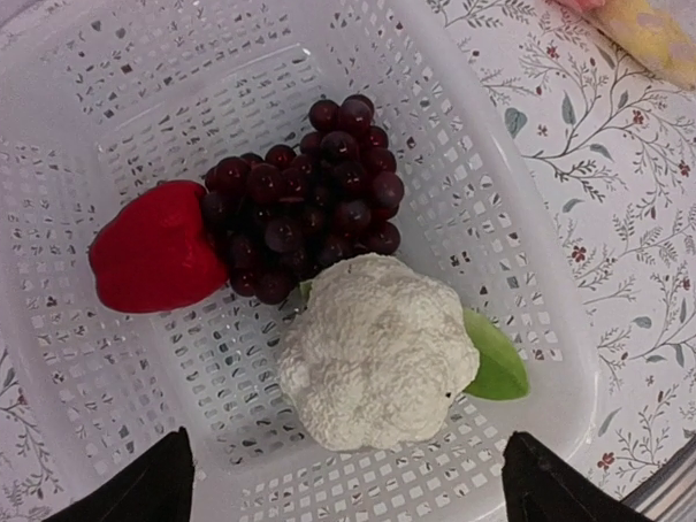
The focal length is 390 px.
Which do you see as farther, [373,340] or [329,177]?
[329,177]

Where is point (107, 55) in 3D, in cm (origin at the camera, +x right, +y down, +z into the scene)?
(-15.7, -13.4, 19.9)

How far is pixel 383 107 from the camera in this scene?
0.229 metres

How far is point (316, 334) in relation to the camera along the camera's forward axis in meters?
0.170

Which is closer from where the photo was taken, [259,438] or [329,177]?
[329,177]

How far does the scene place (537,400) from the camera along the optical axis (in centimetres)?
18.2

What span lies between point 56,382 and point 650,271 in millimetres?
436

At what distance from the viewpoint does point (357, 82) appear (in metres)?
0.242

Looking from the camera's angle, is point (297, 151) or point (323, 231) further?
point (297, 151)

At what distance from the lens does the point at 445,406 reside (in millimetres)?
187

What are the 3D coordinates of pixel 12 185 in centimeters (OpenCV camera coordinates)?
(-19.7, -4.4, 16.8)

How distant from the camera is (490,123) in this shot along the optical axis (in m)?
0.164

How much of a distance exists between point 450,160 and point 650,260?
0.771ft

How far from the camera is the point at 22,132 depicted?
0.182 metres

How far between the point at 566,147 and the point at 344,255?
8.41 inches

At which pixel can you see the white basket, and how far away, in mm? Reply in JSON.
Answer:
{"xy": [535, 276], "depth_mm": 168}

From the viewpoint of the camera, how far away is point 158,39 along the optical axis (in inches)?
8.36

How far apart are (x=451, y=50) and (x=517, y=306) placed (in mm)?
132
